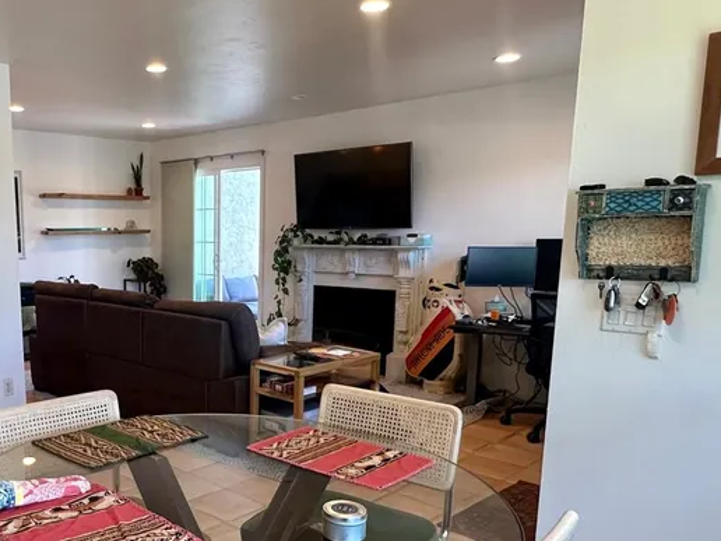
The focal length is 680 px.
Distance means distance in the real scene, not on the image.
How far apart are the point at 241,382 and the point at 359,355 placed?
0.86 metres

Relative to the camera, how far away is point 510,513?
1.78 m

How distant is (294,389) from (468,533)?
7.88ft

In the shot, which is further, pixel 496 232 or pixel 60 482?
pixel 496 232

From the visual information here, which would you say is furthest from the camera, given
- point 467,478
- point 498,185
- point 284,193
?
point 284,193

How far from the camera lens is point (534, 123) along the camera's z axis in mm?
5484

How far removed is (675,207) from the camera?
223cm

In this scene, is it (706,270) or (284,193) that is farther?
(284,193)

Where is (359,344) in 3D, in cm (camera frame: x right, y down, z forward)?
(-8, 70, 629)

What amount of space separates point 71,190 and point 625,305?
6062 millimetres

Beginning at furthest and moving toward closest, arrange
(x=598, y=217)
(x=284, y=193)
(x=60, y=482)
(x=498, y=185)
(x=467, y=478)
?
(x=284, y=193) > (x=498, y=185) > (x=598, y=217) > (x=467, y=478) > (x=60, y=482)

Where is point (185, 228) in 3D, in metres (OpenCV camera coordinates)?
(-2.02, -0.46, 7.47)

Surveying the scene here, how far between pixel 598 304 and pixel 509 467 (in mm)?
1857

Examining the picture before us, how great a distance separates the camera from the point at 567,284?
246cm

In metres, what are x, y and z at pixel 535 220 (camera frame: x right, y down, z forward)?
(1.16, -0.32, 5.55)

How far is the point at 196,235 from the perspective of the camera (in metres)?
7.38

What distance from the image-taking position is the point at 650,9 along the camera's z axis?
2.30 meters

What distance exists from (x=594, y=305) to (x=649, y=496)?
24.1 inches

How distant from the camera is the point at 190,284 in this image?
7444mm

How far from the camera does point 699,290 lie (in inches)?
89.4

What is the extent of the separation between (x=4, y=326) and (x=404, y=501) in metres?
3.27

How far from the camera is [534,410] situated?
17.4ft
